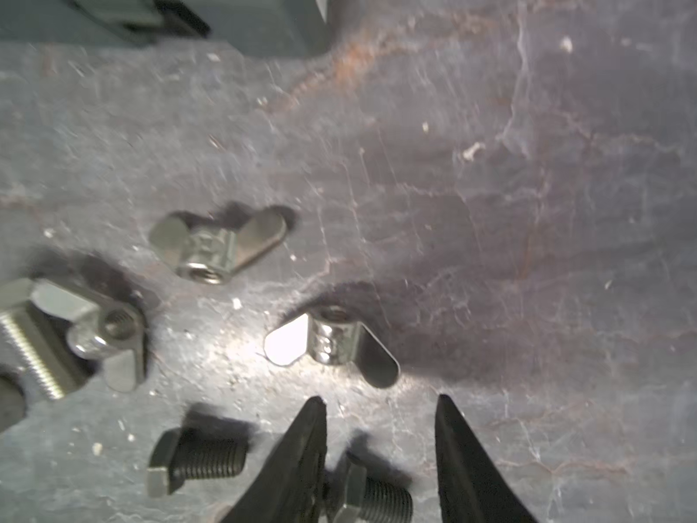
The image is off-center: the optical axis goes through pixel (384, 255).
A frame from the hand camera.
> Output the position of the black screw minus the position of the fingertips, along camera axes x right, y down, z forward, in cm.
[-0.2, 4.2, 2.3]
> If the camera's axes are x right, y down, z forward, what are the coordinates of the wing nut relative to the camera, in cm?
[-1.8, 3.3, 10.9]
